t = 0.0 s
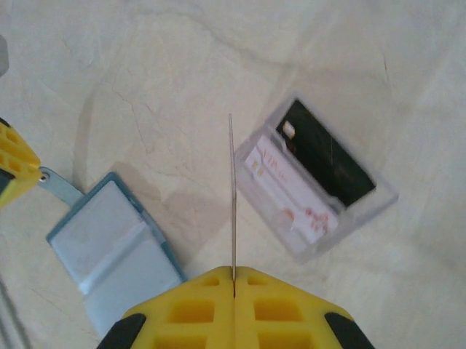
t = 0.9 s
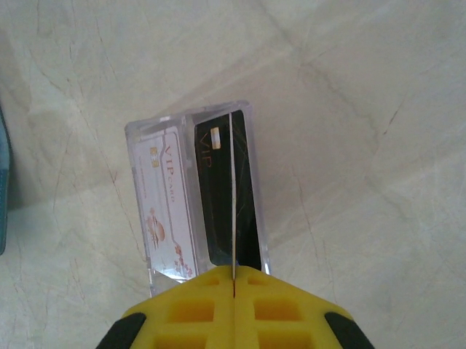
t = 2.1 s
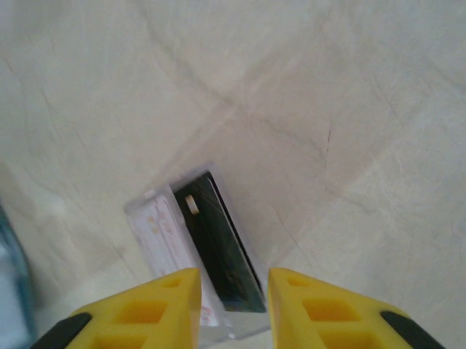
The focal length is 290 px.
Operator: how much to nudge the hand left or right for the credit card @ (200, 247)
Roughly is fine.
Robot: left 2 cm
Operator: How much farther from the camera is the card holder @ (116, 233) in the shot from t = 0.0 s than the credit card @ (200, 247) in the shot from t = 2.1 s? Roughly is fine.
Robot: 10 cm
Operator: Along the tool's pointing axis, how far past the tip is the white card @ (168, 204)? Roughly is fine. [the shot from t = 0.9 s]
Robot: 7 cm
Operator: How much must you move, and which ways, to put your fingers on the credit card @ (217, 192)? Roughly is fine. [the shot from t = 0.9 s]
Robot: left 1 cm, up 0 cm and forward 6 cm
